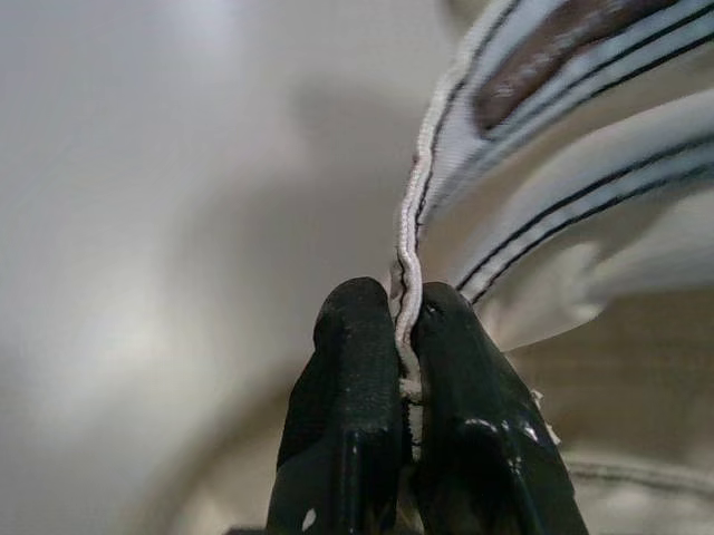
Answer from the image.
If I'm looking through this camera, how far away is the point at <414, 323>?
roughly 77 mm
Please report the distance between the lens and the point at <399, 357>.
roughly 73 mm
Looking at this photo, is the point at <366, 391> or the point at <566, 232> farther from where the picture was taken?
the point at <566, 232>
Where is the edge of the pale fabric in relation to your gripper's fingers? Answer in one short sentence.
The edge of the fabric is pinched between the two gripper fingers.
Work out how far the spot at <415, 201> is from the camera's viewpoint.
roughly 84 mm
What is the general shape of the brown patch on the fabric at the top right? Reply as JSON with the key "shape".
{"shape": "elongated strip with a rounded end"}
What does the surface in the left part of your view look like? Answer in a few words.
A smooth, pale grey, slightly shiny surface
